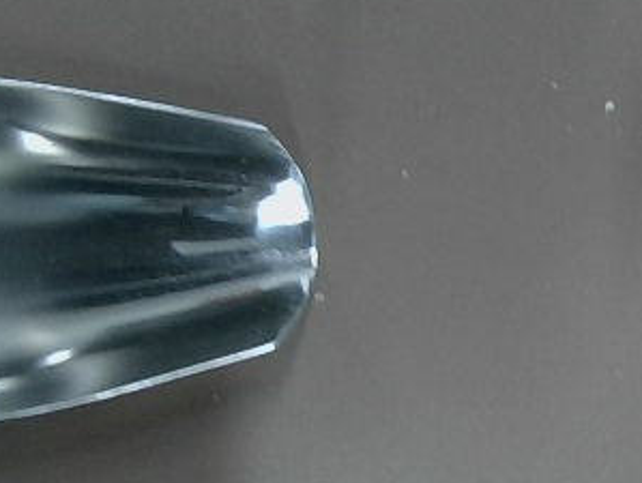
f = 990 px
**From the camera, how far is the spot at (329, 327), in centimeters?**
Close to 33.2 cm.

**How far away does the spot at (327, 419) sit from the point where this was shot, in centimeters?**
Looks like 33.3 cm.

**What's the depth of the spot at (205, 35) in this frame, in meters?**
0.333 m from the camera.

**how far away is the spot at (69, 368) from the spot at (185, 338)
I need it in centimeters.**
That's roughly 3.6 cm.

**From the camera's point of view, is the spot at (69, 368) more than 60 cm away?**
nope

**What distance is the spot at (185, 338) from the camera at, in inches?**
It's roughly 12.6 in from the lens.

